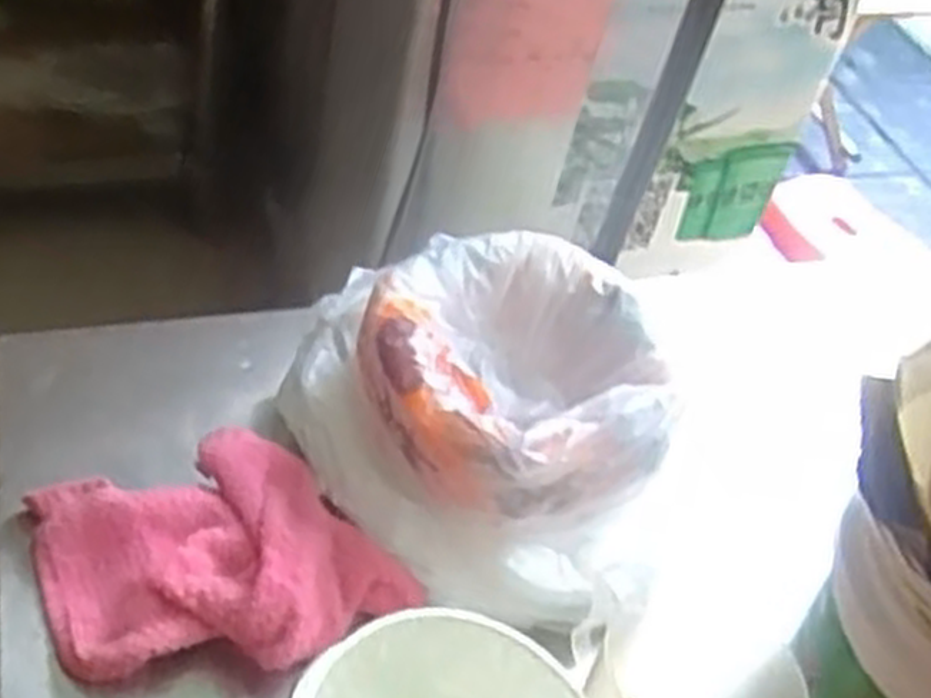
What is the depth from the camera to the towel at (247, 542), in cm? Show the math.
Edges: (63, 672), (396, 559)
True size across the view ≈ 20.2 cm
Size in the image = √((396 − 63)² + (672 − 559)²) = 352 px
Focal length ≈ 1130 px
Distance = focal length × true size ÷ size in the image = 1130 × 20.2 ÷ 352 = 64.8 cm
